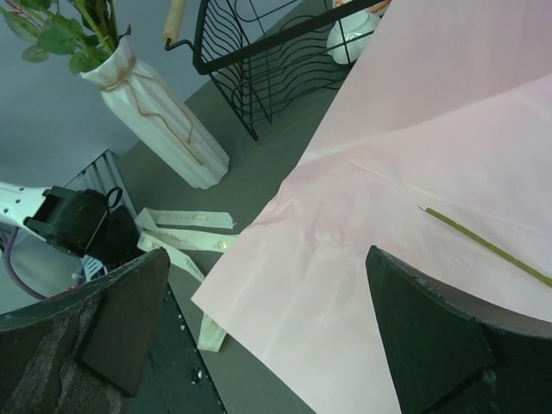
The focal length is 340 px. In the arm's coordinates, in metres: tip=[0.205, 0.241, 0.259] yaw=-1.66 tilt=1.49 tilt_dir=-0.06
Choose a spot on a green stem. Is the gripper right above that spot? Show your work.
Green stem: pixel (526, 267)
Spot straight below the gripper: (367, 360)
Error right in the image: about 0.164 m
Error up in the image: about 0.068 m
Image right, in the arm's axes = (cos(yaw), sin(yaw)) = (cos(-1.66), sin(-1.66)) = (-0.089, -0.996)
Image up, in the arm's axes = (-sin(yaw), cos(yaw)) = (0.996, -0.089)
Move = error right * image right + error up * image up = 0.164 * (-0.089, -0.996) + 0.068 * (0.996, -0.089) = (0.053, -0.169) m
Target = tip + move = (0.205, 0.241) + (0.053, -0.169) = (0.258, 0.072) m
Length of the move = sqrt(0.053^2 + (-0.169)^2) = 0.177 m
Lined up (within 0.02 m)? 0.177 >= 0.02, so no
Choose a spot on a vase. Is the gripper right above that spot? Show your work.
Vase: pixel (136, 95)
Spot straight below the gripper: (367, 360)
Error right in the image: about -0.201 m
Error up in the image: about 0.285 m
Image right, in the arm's axes = (cos(yaw), sin(yaw)) = (cos(-1.66), sin(-1.66)) = (-0.089, -0.996)
Image up, in the arm's axes = (-sin(yaw), cos(yaw)) = (0.996, -0.089)
Move = error right * image right + error up * image up = -0.201 * (-0.089, -0.996) + 0.285 * (0.996, -0.089) = (0.302, 0.175) m
Target = tip + move = (0.205, 0.241) + (0.302, 0.175) = (0.507, 0.416) m
Length of the move = sqrt(0.302^2 + 0.175^2) = 0.349 m
Lined up (within 0.02 m)? 0.349 >= 0.02, so no
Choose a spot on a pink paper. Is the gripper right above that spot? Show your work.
Pink paper: pixel (437, 124)
Spot straight below the gripper: (367, 360)
Error right in the image: about 0.137 m
Error up in the image: about 0.271 m
Image right, in the arm's axes = (cos(yaw), sin(yaw)) = (cos(-1.66), sin(-1.66)) = (-0.089, -0.996)
Image up, in the arm's axes = (-sin(yaw), cos(yaw)) = (0.996, -0.089)
Move = error right * image right + error up * image up = 0.137 * (-0.089, -0.996) + 0.271 * (0.996, -0.089) = (0.258, -0.161) m
Target = tip + move = (0.205, 0.241) + (0.258, -0.161) = (0.463, 0.080) m
Length of the move = sqrt(0.258^2 + (-0.161)^2) = 0.304 m
Lined up (within 0.02 m)? 0.304 >= 0.02, so no
